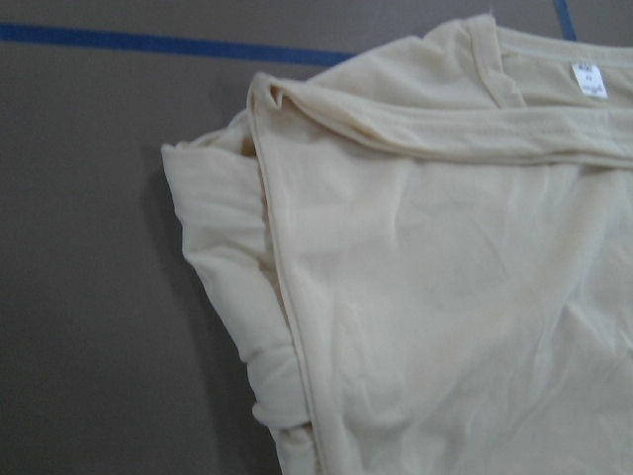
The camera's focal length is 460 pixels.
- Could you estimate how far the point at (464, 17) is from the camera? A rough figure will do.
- It's about 28 centimeters away.
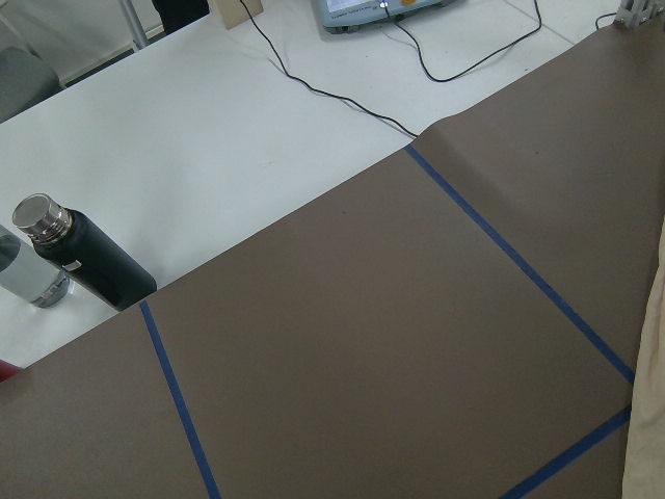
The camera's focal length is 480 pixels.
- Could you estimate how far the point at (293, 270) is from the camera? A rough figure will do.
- It's about 59 centimeters away.
